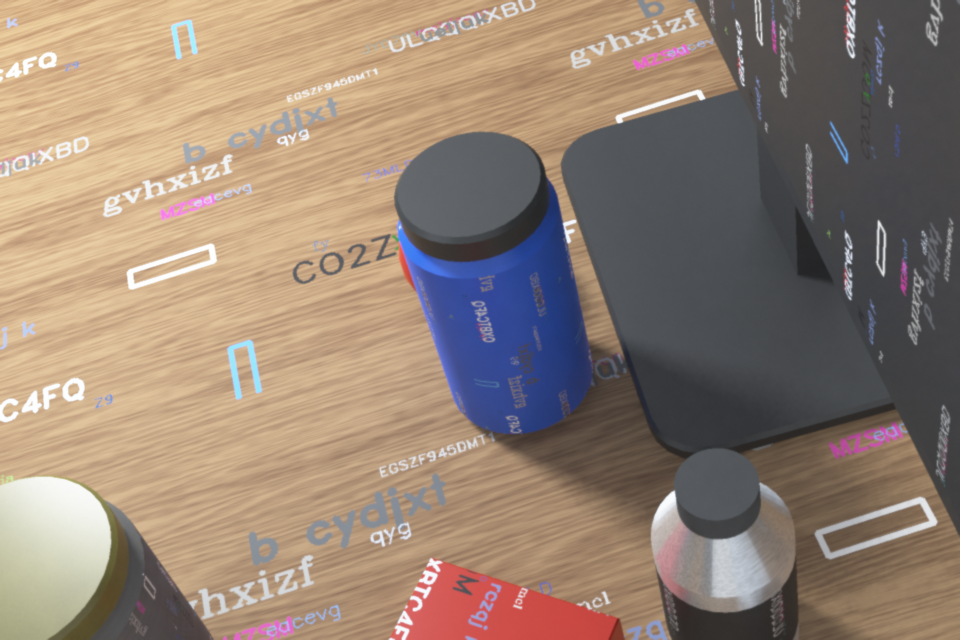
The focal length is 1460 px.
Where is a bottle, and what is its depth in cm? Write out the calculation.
Pixel: (725, 553)
Endpoints: (652, 548), (794, 542)
Size in pixels = √((794 - 652)² + (548 - 542)²) = 142 px
True size ≈ 5.1 cm
Depth = focal length · true size / size in pixels = 1460 · 5.1 / 142 = 52.4 cm
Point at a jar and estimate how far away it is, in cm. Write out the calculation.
Pixel: (495, 280)
Endpoints: (422, 307), (570, 258)
Size in pixels = √((570 - 422)² + (307 - 258)²) = 156 px
True size ≈ 6.7 cm
Depth = focal length · true size / size in pixels = 1460 · 6.7 / 156 = 62.7 cm
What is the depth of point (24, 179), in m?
0.866
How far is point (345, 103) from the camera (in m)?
0.855
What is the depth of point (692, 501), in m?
0.512
